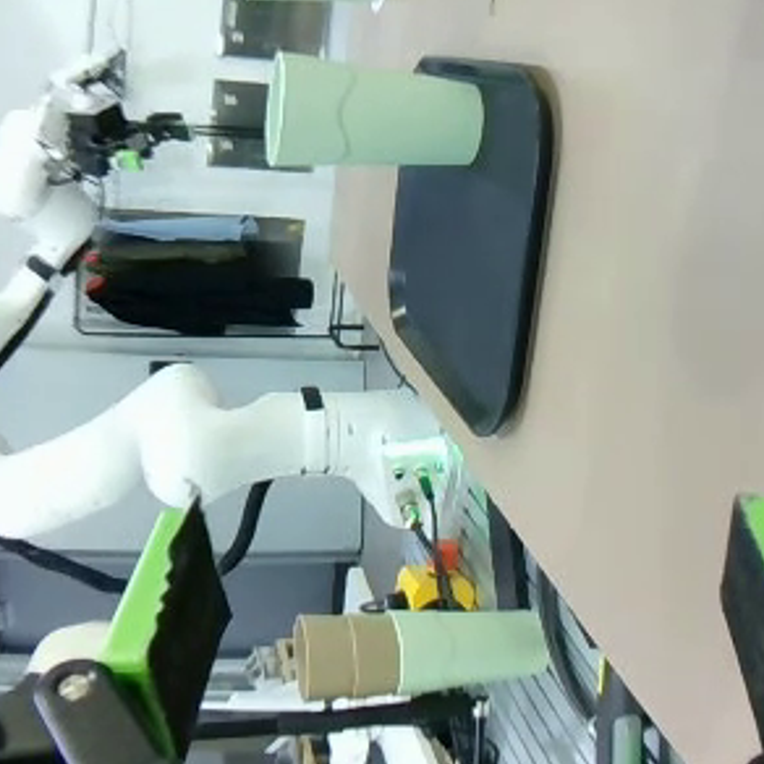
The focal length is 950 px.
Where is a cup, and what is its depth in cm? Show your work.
Location: (333, 116)
Opposite edges: (374, 69), (374, 163)
Apparent size = 163 - 69 = 94 px
Actual size: about 7.1 cm
Distance = focal length * actual size / apparent size = 950 * 7.1 / 94 = 71.8 cm
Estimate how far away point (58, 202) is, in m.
1.234
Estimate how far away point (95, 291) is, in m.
4.242
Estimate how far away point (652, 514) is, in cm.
46.3
